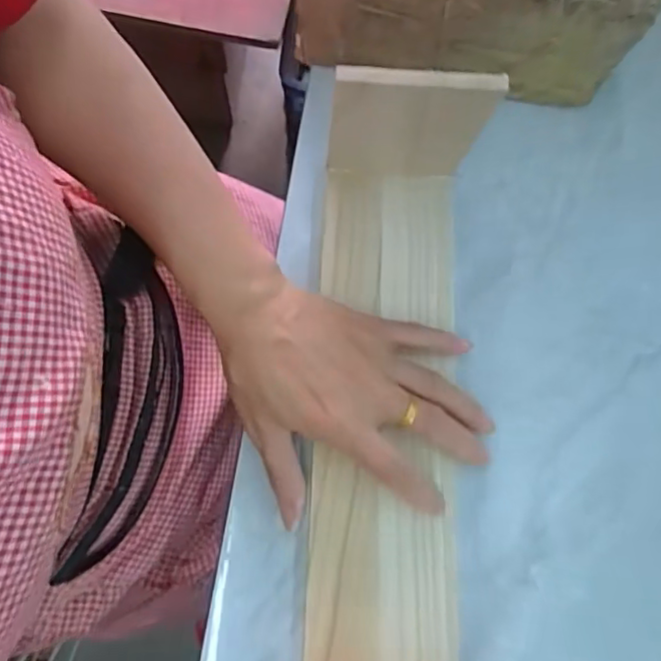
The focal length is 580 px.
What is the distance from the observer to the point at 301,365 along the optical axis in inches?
12.84

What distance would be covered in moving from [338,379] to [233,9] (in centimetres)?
55.0

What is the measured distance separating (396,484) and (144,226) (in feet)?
0.662

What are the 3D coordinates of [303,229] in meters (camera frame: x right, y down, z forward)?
(-0.019, -0.072, 0.406)

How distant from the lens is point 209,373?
0.411m

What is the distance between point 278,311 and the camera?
32.8cm

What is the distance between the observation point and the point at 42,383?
0.203 meters

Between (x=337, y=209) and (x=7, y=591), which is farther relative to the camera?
(x=337, y=209)

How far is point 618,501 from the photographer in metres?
0.375

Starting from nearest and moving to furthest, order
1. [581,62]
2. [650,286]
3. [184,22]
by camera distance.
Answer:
1. [581,62]
2. [650,286]
3. [184,22]

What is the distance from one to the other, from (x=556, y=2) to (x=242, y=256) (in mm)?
232

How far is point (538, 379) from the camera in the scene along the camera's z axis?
1.264 ft

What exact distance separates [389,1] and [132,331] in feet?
0.836

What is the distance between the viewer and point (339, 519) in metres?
0.374

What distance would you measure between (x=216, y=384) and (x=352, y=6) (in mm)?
266

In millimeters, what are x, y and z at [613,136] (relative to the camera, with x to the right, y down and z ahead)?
(207, -143, 424)

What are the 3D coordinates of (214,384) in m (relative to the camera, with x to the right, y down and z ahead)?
(-0.083, 0.037, 0.412)

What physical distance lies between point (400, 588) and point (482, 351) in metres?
0.156

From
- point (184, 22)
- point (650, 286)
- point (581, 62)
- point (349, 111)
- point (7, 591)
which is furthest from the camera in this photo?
point (184, 22)

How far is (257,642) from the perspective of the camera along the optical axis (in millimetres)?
352

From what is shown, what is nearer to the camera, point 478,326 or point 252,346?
point 252,346

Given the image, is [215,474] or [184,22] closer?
[215,474]

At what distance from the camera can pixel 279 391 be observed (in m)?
0.324
